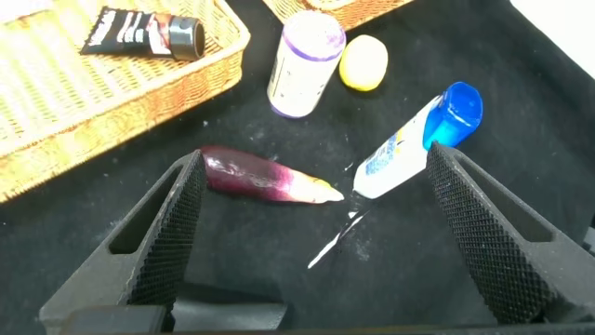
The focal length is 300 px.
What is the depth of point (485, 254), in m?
0.088
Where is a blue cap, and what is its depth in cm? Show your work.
Position in the image: (453, 121)
Edge pixels: (434, 107), (470, 133)
Size in the image = sqrt((470 - 434)^2 + (133 - 107)^2) = 44 px
Physical size ≈ 3.4 cm
Distance from the camera = focal length * physical size / size in the image = 300 * 3.4 / 44 = 23.2 cm
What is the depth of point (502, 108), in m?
0.498
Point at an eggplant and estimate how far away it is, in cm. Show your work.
Position in the image: (244, 175)
Edge pixels: (265, 198), (274, 162)
Size in the image = sqrt((274 - 265)^2 + (198 - 162)^2) = 37 px
Physical size ≈ 3.9 cm
Distance from the camera = focal length * physical size / size in the image = 300 * 3.9 / 37 = 31.6 cm
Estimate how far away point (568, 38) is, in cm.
61.7
